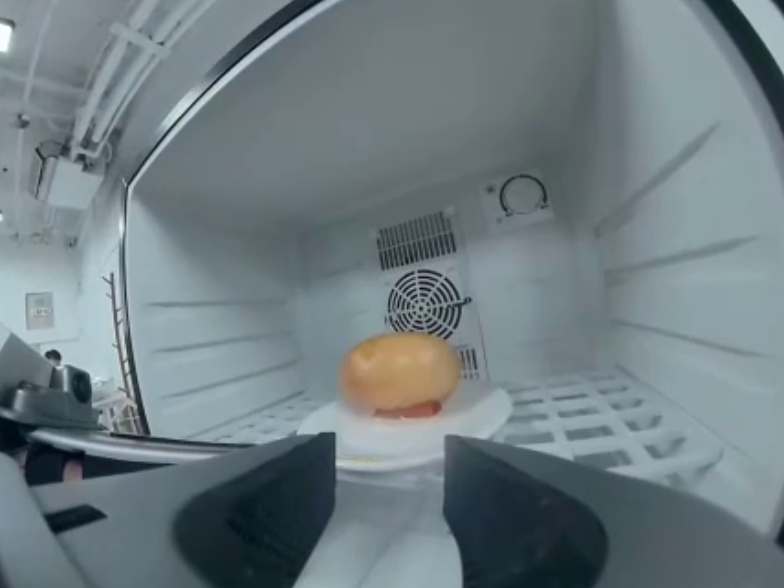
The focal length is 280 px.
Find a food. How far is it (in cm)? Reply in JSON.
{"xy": [396, 372], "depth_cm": 18.0}
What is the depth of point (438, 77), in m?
0.144
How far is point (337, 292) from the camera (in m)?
0.336
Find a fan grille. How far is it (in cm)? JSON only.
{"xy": [425, 301], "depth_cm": 28.7}
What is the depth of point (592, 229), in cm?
20.5
